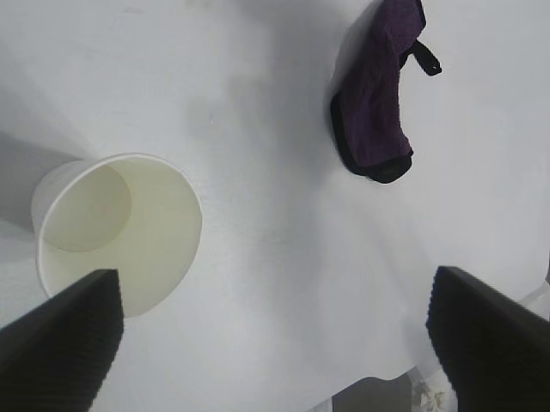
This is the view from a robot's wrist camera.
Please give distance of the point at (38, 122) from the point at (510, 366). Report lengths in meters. 0.221 m.
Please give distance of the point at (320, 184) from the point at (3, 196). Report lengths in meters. 0.208 m.
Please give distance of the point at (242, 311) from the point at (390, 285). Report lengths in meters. 0.168 m.
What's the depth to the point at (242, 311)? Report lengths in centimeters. 31.7 cm.
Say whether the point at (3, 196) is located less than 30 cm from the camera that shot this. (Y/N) Y.
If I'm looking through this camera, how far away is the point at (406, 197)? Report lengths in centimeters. 41.2 cm.
